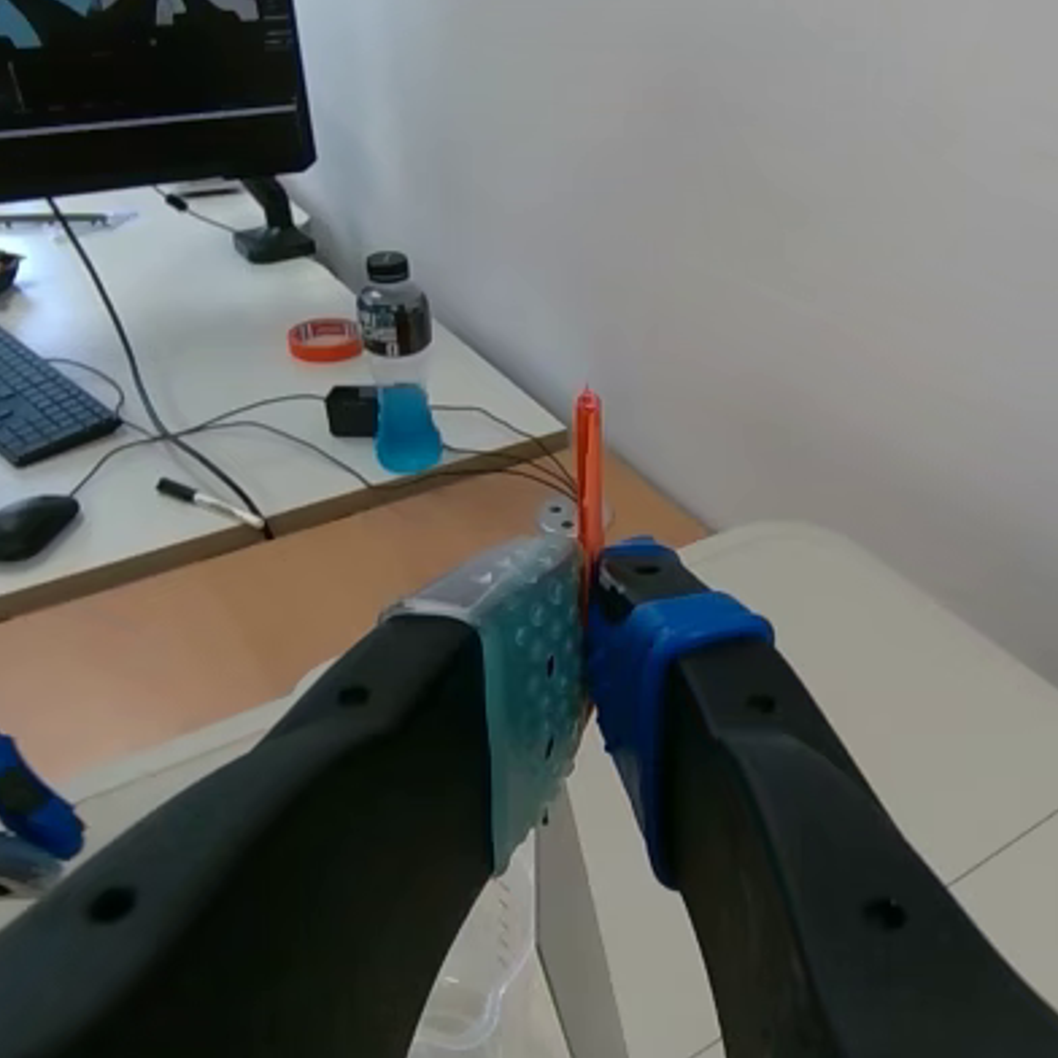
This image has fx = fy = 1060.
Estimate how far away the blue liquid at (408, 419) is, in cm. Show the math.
True span: about 9.1 cm
Endpoints: (408, 384), (408, 470)
Span in the image = 470 - 384 = 86 px
Depth = focal length * true span / span in the image = 1060 * 9.1 / 86 = 112.2 cm
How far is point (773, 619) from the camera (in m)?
0.632
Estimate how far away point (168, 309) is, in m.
1.411
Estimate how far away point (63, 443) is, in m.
1.110
